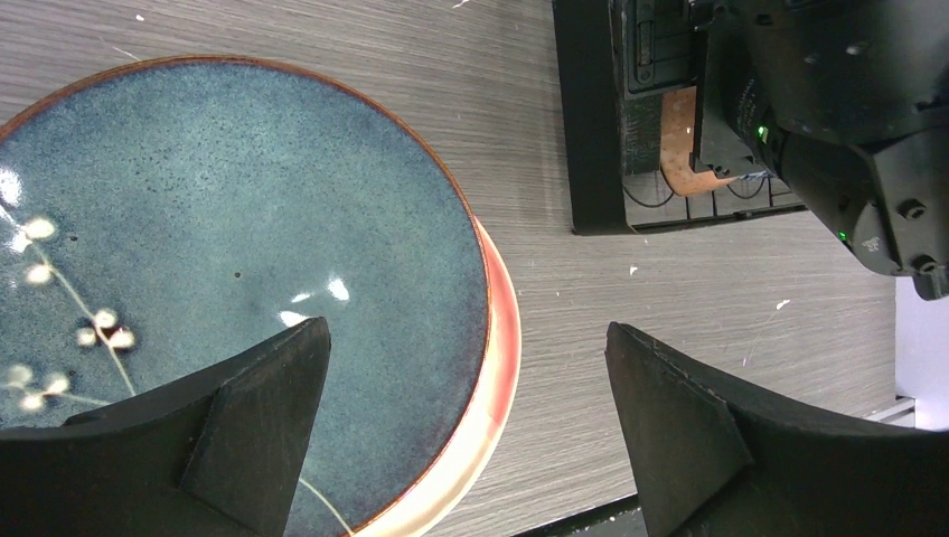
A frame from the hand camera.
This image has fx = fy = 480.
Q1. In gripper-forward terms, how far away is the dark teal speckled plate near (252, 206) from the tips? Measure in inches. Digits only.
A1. 3.0

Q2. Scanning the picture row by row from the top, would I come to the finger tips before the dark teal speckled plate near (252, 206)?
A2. no

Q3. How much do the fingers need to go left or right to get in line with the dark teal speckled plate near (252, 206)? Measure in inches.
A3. left by 3.7

